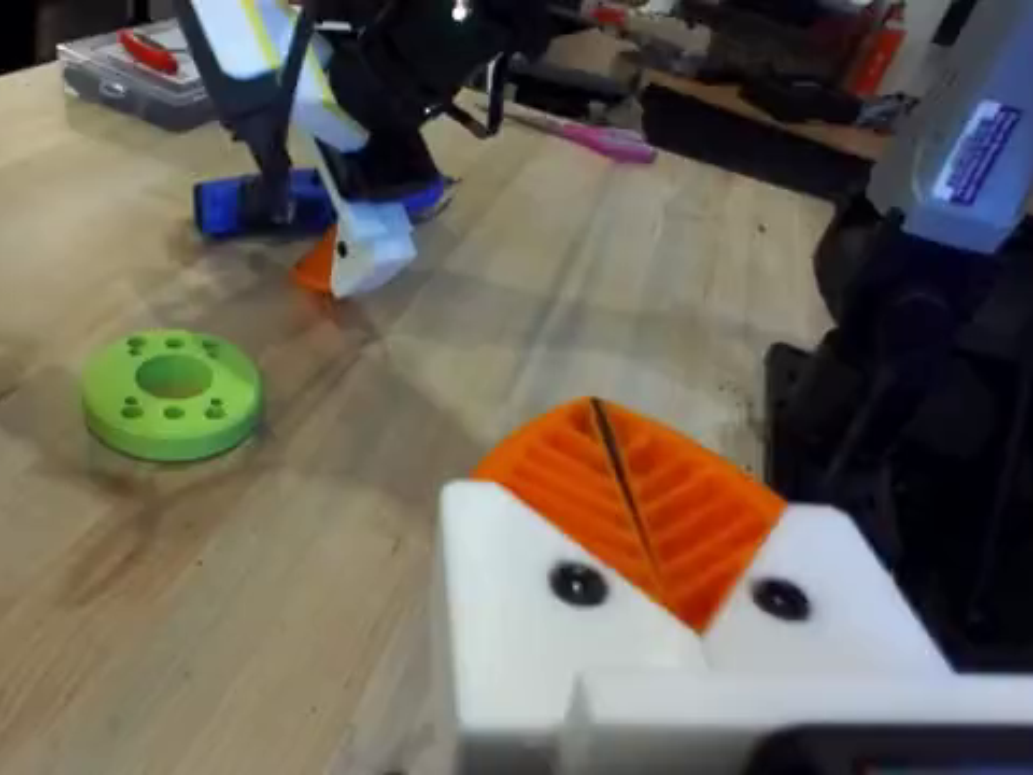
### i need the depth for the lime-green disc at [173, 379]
It's 41.2 centimetres away.

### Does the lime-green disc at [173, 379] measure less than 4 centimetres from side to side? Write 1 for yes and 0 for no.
0

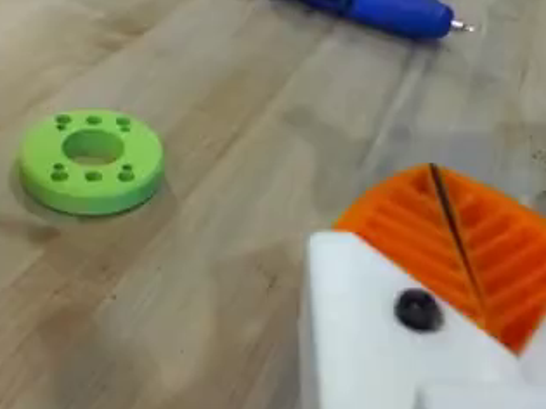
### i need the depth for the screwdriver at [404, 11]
It's 63.6 centimetres away.

